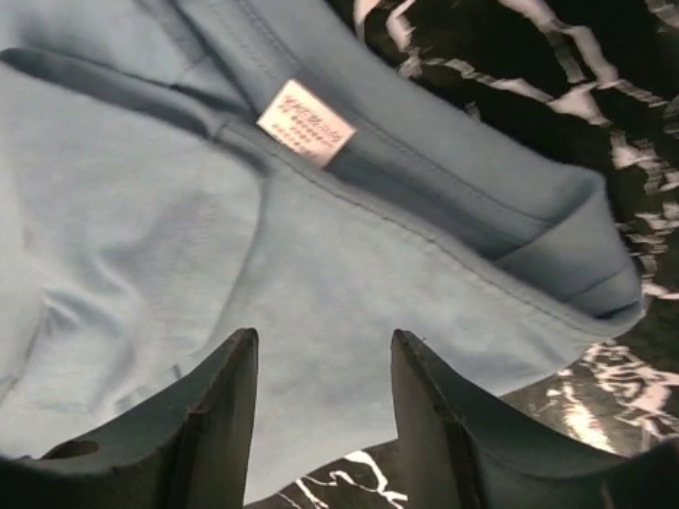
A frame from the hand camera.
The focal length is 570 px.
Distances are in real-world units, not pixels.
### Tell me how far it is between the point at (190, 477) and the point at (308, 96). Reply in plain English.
The segment joining the point at (190, 477) and the point at (308, 96) has a length of 4.7 in.

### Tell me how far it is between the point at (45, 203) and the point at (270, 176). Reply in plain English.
The segment joining the point at (45, 203) and the point at (270, 176) has a length of 4.2 in.

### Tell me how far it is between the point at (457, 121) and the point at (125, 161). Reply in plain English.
The segment joining the point at (457, 121) and the point at (125, 161) has a length of 4.6 in.

